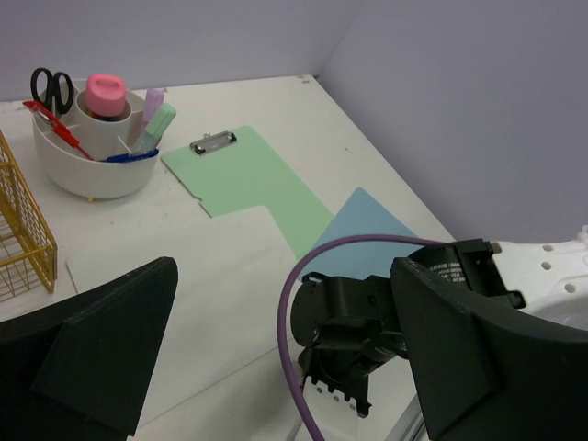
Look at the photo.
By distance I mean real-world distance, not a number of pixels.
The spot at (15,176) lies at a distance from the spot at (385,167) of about 0.740 metres.
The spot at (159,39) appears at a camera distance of 0.588 metres.
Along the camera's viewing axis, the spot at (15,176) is 0.320 metres out.
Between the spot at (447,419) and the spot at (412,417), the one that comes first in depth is the spot at (447,419).
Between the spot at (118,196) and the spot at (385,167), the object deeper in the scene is the spot at (385,167).
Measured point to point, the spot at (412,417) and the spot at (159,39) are 0.721 metres apart.
